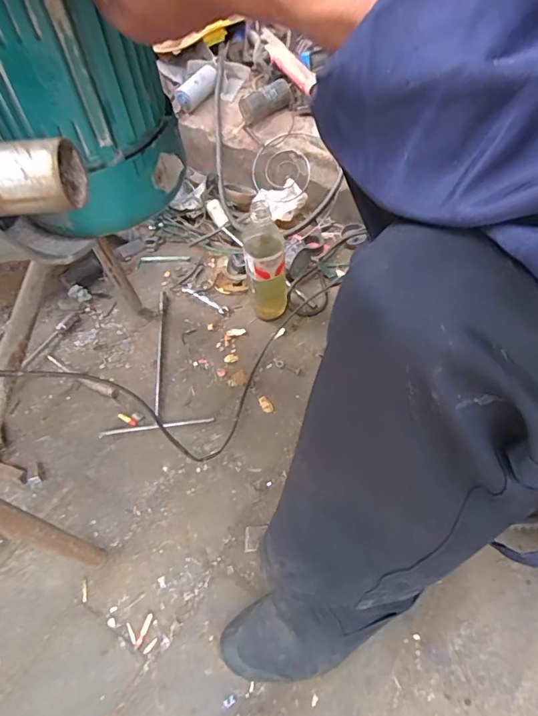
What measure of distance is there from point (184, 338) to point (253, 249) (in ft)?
0.72

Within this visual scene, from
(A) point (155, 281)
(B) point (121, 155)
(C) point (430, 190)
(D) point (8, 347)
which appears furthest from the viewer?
(A) point (155, 281)

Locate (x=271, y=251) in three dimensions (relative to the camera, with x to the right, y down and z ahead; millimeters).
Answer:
(4, -170, 741)

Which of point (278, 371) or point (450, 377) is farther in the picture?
point (278, 371)

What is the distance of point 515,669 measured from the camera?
53.1 cm

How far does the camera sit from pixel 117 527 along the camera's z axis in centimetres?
65.4

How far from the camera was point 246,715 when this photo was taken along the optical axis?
0.52 m

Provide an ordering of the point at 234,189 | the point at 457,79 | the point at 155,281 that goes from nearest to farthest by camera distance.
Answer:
the point at 457,79, the point at 155,281, the point at 234,189

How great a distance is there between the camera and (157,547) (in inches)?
24.86

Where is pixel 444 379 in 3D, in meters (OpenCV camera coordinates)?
(0.070, 0.008, 0.185)

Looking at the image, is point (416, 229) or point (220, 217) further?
point (220, 217)

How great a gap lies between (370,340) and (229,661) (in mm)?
481

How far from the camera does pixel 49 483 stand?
70.1 centimetres

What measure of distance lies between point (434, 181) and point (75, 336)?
815 mm

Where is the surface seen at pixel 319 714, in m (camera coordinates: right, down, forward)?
(0.056, 0.394, 0.515)

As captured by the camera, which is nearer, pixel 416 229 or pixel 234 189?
pixel 416 229

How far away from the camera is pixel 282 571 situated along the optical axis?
39.3cm

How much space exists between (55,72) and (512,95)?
9.94 inches

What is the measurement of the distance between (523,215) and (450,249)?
28 millimetres

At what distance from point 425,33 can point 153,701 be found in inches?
25.83

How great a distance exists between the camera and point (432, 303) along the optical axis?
18.0 cm

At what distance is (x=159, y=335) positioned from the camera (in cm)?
85.9

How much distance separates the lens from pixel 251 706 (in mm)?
522
